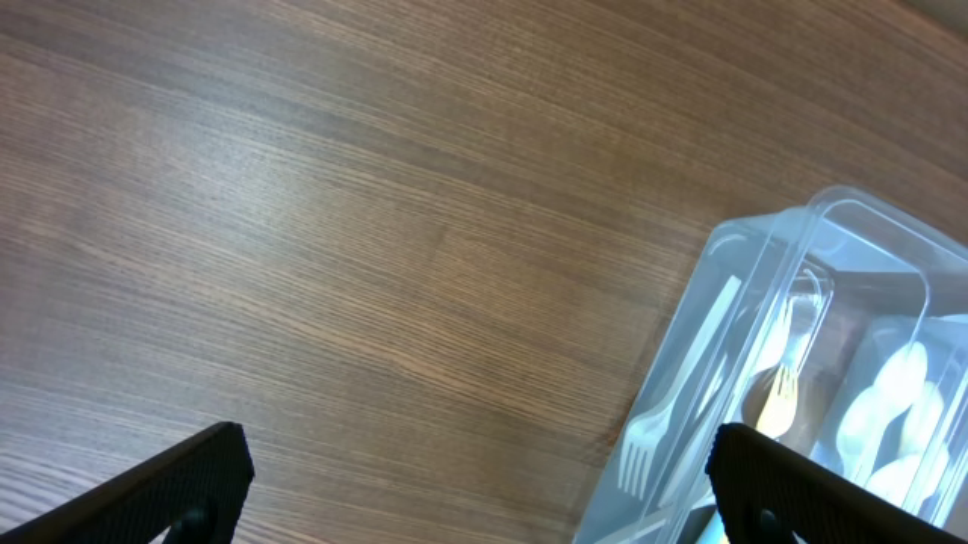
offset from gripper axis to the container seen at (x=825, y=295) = 9.9 inches right, 4.0 inches down.
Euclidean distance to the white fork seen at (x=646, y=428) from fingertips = 11.3 inches.
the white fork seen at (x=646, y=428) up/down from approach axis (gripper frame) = 7.1 inches down.
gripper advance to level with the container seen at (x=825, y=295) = 9.7 inches.
